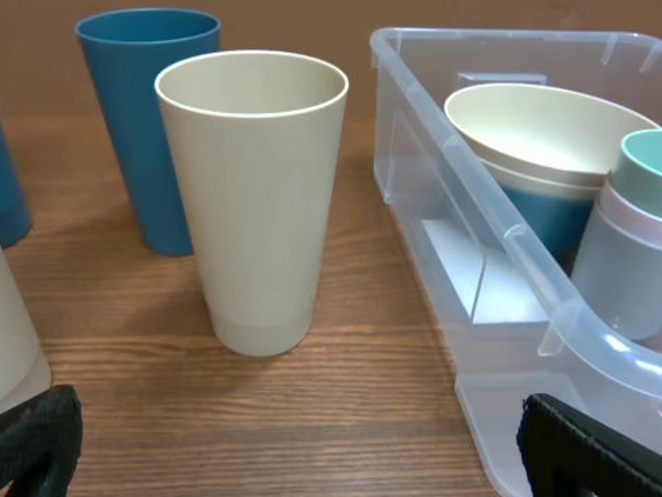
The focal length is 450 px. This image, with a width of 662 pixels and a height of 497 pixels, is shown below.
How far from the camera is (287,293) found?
254mm

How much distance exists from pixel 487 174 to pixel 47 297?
1.001 ft

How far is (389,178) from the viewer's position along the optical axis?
1.358 feet

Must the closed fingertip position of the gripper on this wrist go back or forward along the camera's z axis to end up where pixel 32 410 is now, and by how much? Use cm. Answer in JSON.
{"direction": "back", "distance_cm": 1.9}

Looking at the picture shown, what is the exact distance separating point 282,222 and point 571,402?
0.140m

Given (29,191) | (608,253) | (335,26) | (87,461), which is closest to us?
(87,461)

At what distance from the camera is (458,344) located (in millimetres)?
271

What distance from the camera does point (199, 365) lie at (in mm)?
278

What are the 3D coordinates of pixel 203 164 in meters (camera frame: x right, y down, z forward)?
(-0.056, -0.037, 0.194)

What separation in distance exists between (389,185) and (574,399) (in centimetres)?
27.6

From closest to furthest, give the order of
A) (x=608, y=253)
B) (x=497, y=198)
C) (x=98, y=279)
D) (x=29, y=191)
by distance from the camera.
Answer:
1. (x=497, y=198)
2. (x=608, y=253)
3. (x=98, y=279)
4. (x=29, y=191)

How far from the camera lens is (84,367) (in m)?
0.269

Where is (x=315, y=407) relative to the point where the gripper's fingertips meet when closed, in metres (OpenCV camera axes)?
(-0.003, 0.059, 0.167)

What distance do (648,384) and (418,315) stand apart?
0.192m

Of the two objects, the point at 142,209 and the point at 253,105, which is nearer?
the point at 253,105

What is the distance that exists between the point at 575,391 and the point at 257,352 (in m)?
0.180

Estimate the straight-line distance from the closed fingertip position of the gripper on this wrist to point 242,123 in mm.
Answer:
121

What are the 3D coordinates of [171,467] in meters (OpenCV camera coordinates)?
(-0.083, 0.114, 0.228)

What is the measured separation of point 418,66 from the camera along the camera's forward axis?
0.432 meters

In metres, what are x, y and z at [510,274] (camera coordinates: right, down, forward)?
(0.078, 0.011, 0.201)

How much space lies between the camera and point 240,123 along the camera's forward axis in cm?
17.7

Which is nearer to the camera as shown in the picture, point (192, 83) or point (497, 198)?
point (497, 198)

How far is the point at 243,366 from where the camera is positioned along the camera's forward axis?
0.280 m

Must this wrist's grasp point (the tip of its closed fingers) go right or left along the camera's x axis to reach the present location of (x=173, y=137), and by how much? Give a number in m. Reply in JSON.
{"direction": "left", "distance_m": 0.064}

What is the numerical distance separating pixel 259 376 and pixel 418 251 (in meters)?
0.152

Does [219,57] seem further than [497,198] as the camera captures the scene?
Yes

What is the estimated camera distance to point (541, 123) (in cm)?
43.0
